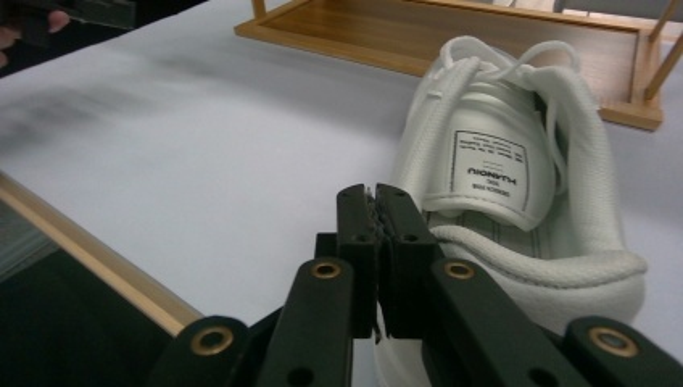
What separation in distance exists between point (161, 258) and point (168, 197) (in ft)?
0.179

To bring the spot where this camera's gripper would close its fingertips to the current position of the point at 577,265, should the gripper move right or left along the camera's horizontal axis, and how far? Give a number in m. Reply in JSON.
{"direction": "right", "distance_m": 0.056}

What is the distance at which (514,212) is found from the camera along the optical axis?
0.528ft

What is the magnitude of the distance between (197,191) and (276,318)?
8.29 inches

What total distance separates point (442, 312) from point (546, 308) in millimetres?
45

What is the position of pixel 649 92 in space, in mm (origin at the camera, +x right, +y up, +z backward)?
(266, 86, -299)

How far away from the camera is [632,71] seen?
342mm

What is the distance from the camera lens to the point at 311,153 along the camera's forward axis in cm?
28.0

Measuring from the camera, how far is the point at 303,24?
18.43 inches

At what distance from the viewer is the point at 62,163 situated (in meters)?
0.287

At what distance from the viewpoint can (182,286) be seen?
0.201m

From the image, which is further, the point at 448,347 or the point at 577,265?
the point at 577,265

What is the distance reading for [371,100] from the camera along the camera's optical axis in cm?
33.3

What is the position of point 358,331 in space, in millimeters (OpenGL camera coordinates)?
(4, -31, -78)

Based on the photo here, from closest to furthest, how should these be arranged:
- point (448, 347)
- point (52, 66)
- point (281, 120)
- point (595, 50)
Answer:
point (448, 347) < point (281, 120) < point (595, 50) < point (52, 66)

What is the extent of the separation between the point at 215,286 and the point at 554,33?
1.518ft

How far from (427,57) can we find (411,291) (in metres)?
0.360

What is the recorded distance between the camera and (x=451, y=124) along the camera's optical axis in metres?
0.180

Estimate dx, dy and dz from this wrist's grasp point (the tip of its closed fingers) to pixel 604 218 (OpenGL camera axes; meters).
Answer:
(0.096, -0.004, -0.025)

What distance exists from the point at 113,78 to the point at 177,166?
7.99 inches

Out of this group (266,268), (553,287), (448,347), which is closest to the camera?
(448,347)

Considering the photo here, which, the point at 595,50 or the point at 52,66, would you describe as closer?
the point at 595,50

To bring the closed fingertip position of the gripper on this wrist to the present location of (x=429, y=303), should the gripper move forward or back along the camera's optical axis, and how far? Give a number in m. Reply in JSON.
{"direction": "back", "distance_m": 0.038}

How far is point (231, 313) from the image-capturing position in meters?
0.188

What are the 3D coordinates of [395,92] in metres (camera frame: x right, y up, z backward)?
(0.053, 0.098, -0.341)

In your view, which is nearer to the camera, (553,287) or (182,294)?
(553,287)

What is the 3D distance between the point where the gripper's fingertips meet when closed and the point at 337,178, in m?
0.148
